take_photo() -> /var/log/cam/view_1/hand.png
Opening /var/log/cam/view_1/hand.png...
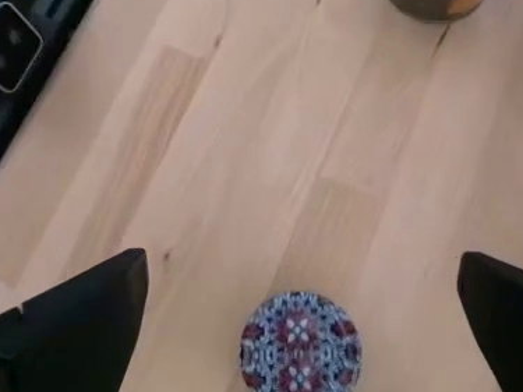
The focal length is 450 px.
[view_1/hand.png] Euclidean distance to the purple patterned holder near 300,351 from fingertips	0.131 m
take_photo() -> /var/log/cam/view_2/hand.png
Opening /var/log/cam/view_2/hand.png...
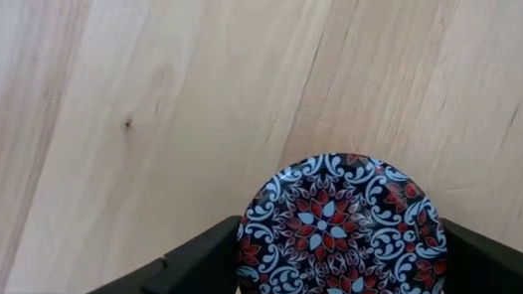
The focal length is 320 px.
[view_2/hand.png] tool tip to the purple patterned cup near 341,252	0.018 m
